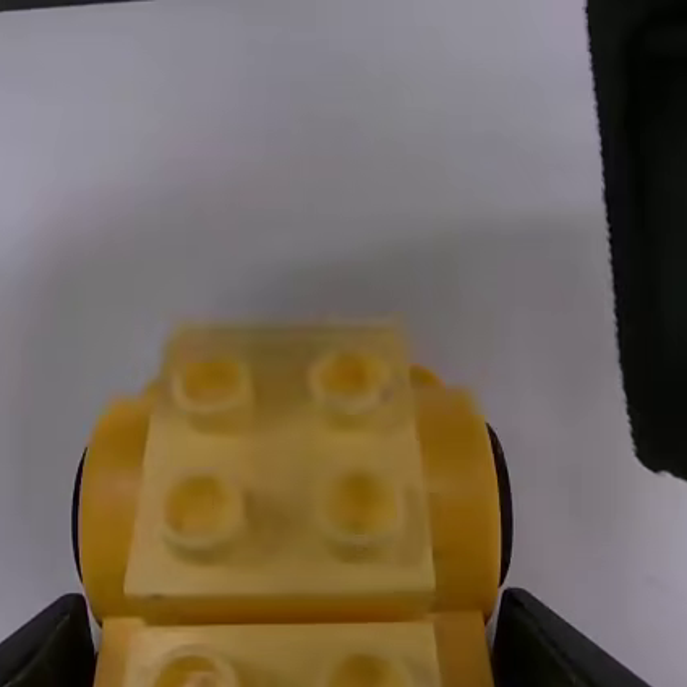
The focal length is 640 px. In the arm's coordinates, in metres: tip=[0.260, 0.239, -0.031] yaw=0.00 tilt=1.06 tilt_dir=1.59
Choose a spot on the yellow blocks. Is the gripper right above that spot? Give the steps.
Yellow blocks: pixel (277, 559)
Spot straight below the gripper: (296, 629)
Error right in the image ≈ -0.001 m
Error up in the image ≈ -0.002 m
Image right, in the arm's axes = (cos(yaw), sin(yaw)) = (cos(0.00), sin(0.00)) = (1.000, 0.000)
Image up, in the arm's axes = (-sin(yaw), cos(yaw)) = (0.000, 1.000)
Move = error right · image right + error up · image up = -0.001 · (1.000, 0.000) + (-0.002) · (0.000, 1.000) = (-0.001, -0.002) m
Goal = tip + move = (0.260, 0.239) + (-0.001, -0.002) = (0.259, 0.237) m
Distance to move = √((-0.001)² + (-0.002)²) = 0.002 m
Lined up (within 0.02 m)? 0.002 < 0.02, so yes
